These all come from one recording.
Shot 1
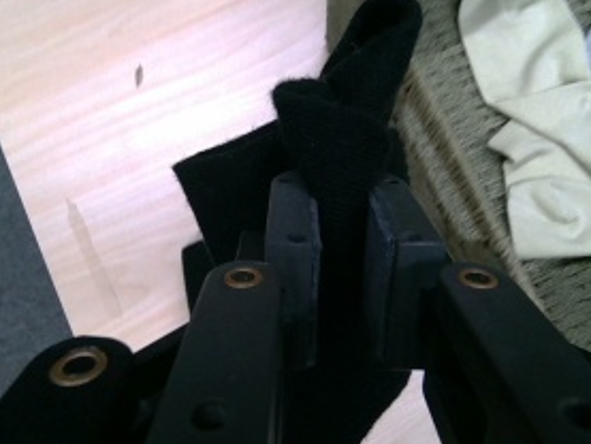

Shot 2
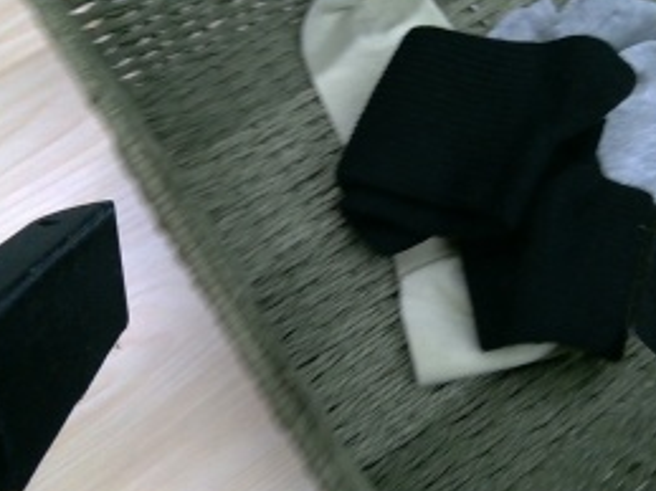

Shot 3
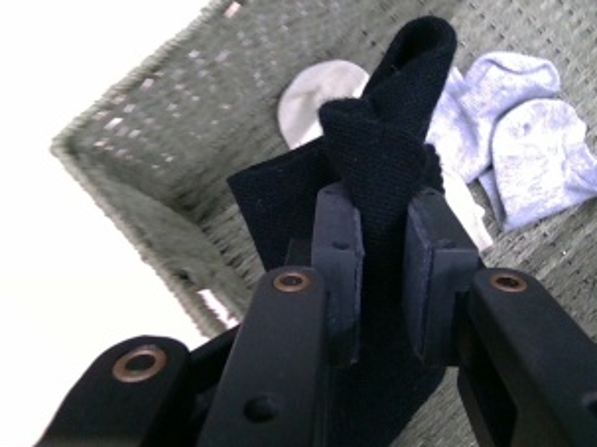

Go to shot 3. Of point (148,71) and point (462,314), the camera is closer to point (462,314).
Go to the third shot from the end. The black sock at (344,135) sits 9.8 cm from the camera.
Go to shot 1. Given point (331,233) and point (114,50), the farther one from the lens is point (114,50).
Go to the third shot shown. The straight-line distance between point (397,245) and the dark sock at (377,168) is 1.9 cm.
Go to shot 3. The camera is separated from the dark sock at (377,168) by 9.8 cm.
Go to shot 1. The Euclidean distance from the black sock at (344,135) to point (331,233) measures 2.1 cm.
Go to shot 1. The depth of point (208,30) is 34.1 cm.
